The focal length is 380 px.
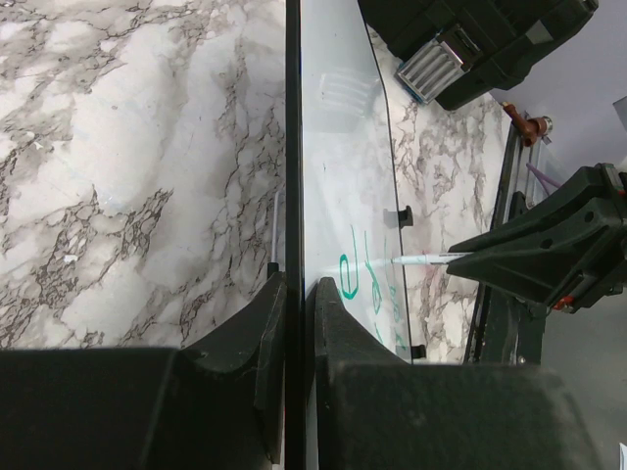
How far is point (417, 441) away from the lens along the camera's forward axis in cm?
3.5

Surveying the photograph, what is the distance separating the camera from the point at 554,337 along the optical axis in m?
0.60

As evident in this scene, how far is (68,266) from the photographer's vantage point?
262 mm

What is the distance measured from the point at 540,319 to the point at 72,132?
0.64m

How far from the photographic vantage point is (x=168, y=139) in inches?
12.93

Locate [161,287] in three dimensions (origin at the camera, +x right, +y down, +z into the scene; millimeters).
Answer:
(-118, 36, 292)

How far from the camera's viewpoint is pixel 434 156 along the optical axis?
551 millimetres

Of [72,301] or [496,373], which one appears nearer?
[496,373]

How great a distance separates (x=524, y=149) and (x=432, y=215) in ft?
1.16

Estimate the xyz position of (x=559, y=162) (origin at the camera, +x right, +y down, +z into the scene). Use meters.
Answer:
(0.514, -0.164, 0.800)

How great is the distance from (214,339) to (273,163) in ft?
1.03

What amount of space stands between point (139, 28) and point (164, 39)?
2.1 centimetres

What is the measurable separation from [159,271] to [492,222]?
19.42 inches

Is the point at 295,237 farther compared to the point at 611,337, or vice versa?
the point at 611,337

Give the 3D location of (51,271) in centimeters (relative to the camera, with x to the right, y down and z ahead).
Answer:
(-17.8, 2.2, 25.5)

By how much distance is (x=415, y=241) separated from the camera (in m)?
0.47

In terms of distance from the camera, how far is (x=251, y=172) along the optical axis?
367 mm

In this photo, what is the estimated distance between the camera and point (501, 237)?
305 millimetres

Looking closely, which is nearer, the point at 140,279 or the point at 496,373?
the point at 496,373

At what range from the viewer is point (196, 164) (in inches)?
13.26

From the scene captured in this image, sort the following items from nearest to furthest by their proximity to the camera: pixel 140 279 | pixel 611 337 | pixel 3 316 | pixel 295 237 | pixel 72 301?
pixel 295 237 → pixel 3 316 → pixel 72 301 → pixel 140 279 → pixel 611 337

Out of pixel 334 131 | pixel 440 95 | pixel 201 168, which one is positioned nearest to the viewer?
pixel 334 131

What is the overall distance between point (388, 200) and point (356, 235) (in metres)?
0.17
